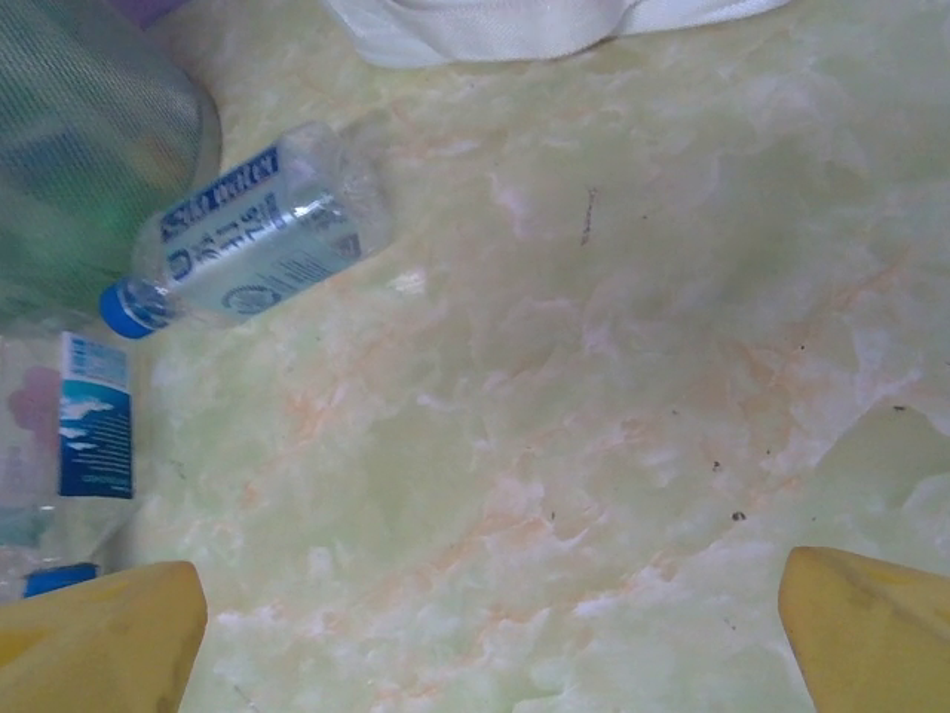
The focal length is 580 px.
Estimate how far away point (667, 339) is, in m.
0.224
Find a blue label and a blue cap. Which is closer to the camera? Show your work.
Blue label: pixel (261, 167), depth ≈ 26.2 cm
Blue cap: pixel (120, 320), depth ≈ 30.7 cm
Compare the depths: 26.2 < 30.7
Answer: blue label
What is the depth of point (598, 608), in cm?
20.9
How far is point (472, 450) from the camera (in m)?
0.245
